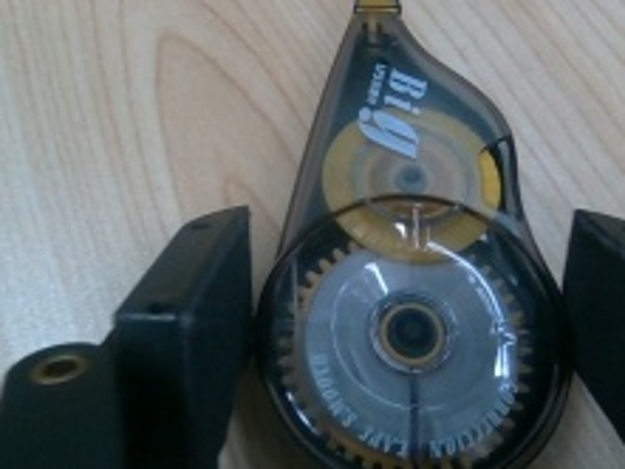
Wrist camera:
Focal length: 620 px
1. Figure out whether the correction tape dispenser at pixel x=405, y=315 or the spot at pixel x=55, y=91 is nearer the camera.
the correction tape dispenser at pixel x=405, y=315
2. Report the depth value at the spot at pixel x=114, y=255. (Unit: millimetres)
115 millimetres.
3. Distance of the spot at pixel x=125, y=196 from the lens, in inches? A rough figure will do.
Depth: 5 inches.
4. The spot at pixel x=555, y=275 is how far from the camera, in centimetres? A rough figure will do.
About 11 centimetres from the camera.
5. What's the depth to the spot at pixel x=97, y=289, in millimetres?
112 millimetres or so.
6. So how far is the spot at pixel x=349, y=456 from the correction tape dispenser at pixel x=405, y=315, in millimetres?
Close to 22 millimetres.
